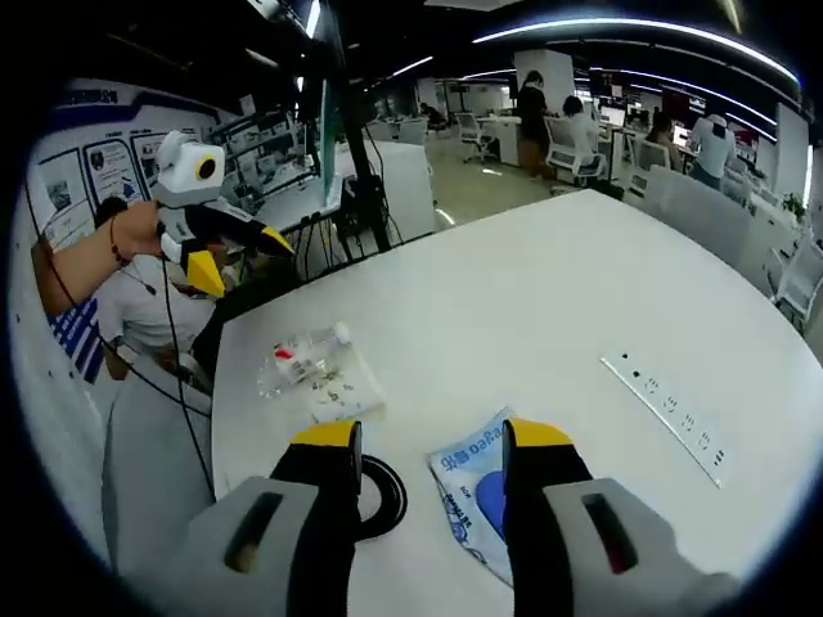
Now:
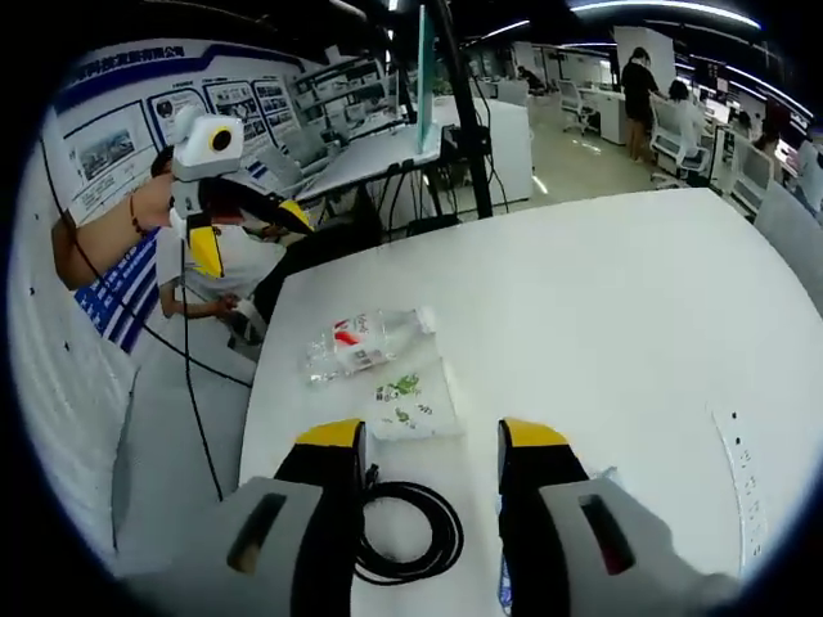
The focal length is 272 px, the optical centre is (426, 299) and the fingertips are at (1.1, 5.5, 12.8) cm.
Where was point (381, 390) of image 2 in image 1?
[315, 384]
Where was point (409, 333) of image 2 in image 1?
[331, 345]
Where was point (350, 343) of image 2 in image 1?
[287, 357]
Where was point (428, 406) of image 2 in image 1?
[353, 392]
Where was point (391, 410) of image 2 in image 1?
[325, 398]
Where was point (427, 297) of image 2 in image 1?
[342, 319]
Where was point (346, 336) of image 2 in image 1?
[283, 352]
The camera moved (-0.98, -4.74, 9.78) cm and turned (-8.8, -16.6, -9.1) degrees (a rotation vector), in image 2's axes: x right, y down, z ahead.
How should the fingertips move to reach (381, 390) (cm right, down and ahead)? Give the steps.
Match in image 1: (315, 384)
Lens distortion: small
Corrected for the turn = (315, 384) rotated by (8.8, 16.6, 9.1) degrees = (394, 325)
Shift in y = 325 - 390 = -65 px
Pixels from centre = 325 - 299 = 26 px
Depth = (focal length * move down - pixels from centre * move ahead) / shift = (272 * (-4.74) - 26 * 9.78) / (-65) = (-1289.28 - 254.28) / (-65) = -1543.56 / (-65) = 23.7 cm
Right of the camera ≈ -4.1 cm
Down from the camera ≈ 8.4 cm
From the fingertips = (right, down, depth) - fingertips = (-4.1, 8.4, 23.7) - (1.1, 5.5, 12.8) = (-5.2, 2.9, 10.9) cm
If I closed now, would that point be between the fingertips? no
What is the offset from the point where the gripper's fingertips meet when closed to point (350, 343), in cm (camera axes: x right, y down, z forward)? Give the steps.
Match in image 1: (287, 357)
Lens distortion: noticeable, but triangulation still works here
Corrected for the turn = (287, 357) rotated by (8.8, 16.6, 9.1) degrees = (374, 297)
Shift in y = 297 - 343 = -46 px
Pixels from centre = 297 - 299 = -2 px
Depth = (focal length * move down - pixels from centre * move ahead) / shift = (272 * (-4.74) - (-2) * 9.78) / (-46) = (-1289.28 - (-19.56)) / (-46) = -1269.72 / (-46) = 27.6 cm
Right of the camera ≈ -8.0 cm
Down from the camera ≈ 4.7 cm
From the fingertips = (right, down, depth) - fingertips = (-8.0, 4.7, 27.6) - (1.1, 5.5, 12.8) = (-9.1, -0.8, 14.8) cm
If I closed now, would that point be between the fingertips? no
